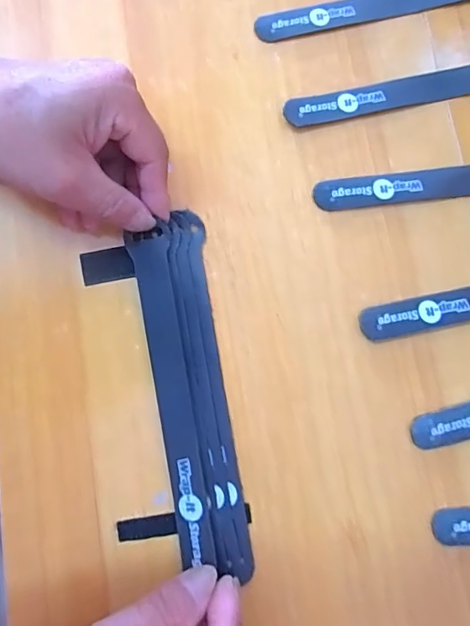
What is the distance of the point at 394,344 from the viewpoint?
0.30m

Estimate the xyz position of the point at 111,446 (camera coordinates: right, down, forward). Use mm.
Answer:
(-70, 71, 287)

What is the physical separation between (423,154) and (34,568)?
325 millimetres

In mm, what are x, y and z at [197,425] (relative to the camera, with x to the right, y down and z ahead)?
(-22, 59, 284)

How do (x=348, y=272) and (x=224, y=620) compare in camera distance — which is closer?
(x=224, y=620)

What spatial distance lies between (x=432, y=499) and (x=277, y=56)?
27.8 cm

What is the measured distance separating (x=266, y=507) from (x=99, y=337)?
129mm

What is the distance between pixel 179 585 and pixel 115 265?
0.16 metres

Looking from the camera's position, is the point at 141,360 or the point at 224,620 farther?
the point at 141,360

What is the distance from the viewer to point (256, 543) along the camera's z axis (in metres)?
0.29

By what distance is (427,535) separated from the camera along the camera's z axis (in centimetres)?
30.9

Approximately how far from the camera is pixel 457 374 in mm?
306

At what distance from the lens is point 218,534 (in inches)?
11.14

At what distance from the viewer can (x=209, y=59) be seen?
284 mm

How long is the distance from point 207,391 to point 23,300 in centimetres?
11.6

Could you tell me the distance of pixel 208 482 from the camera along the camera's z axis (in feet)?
0.93

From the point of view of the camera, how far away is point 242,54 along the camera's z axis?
288 millimetres

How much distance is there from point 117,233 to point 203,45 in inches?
5.29

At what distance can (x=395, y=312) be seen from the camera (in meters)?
0.30

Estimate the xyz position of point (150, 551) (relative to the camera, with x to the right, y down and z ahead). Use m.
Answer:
(-0.047, 0.122, 0.284)
